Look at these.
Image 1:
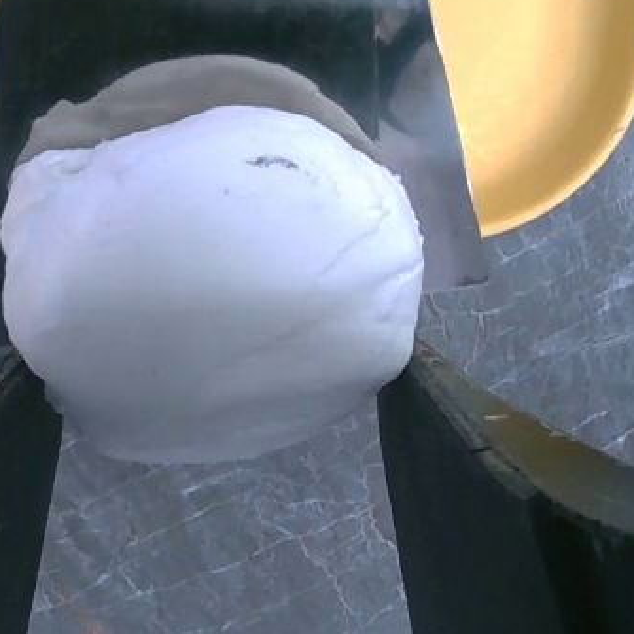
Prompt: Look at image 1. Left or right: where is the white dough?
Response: Left.

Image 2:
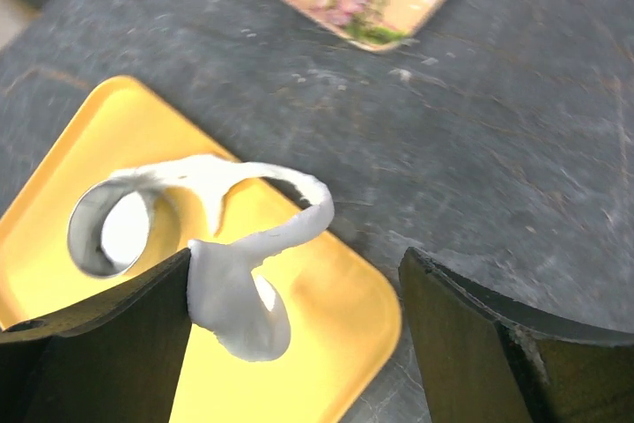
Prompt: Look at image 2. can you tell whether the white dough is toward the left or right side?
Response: Left.

